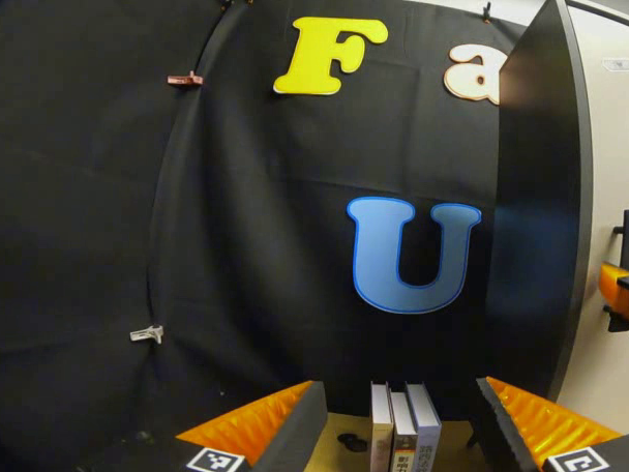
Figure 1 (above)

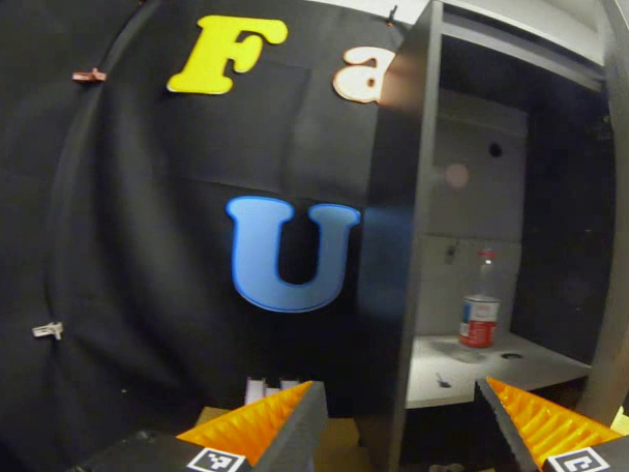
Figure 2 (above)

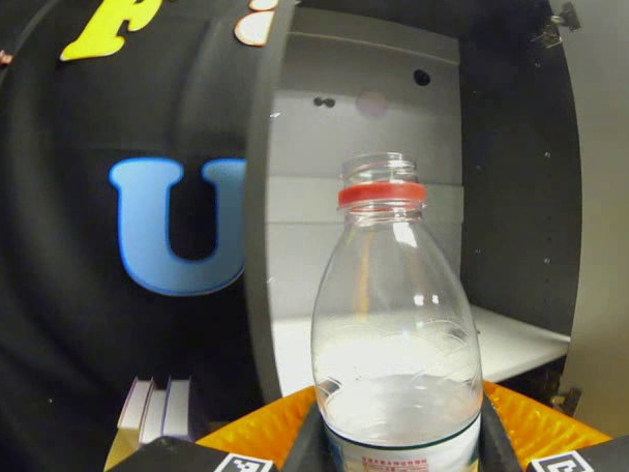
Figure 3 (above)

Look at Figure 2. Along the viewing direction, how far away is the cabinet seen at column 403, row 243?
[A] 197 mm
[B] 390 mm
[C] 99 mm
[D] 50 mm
[B] 390 mm
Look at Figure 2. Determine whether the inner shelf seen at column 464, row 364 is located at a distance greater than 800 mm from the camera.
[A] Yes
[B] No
[B] No
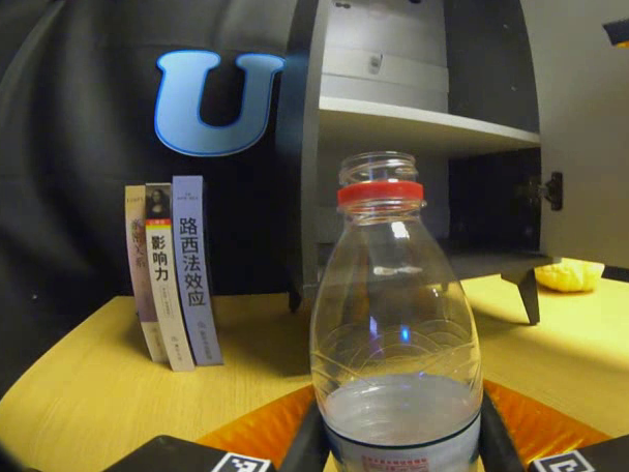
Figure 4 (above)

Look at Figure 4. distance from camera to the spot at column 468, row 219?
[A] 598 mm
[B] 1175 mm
[A] 598 mm
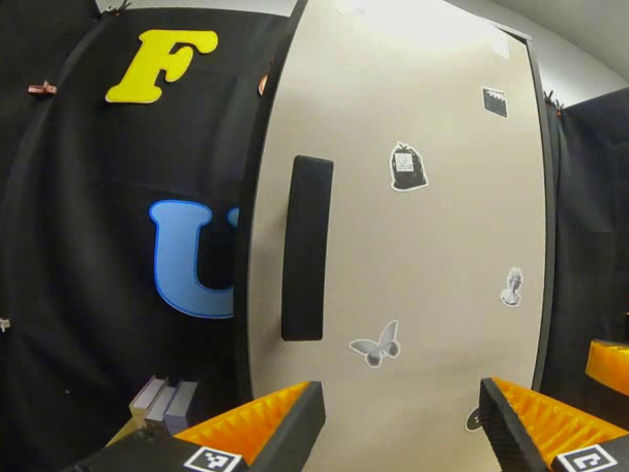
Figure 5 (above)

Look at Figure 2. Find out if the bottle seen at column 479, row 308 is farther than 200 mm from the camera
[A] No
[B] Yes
[B] Yes
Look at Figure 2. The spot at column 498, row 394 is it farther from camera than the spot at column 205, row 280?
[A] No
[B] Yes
[A] No
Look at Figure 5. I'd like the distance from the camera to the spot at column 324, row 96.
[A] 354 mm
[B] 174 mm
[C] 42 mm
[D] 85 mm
[A] 354 mm
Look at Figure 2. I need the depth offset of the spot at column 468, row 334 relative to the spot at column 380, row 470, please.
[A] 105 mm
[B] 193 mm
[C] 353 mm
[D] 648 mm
[A] 105 mm
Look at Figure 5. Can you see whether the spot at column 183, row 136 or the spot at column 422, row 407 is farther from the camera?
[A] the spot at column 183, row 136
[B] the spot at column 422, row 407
[A] the spot at column 183, row 136
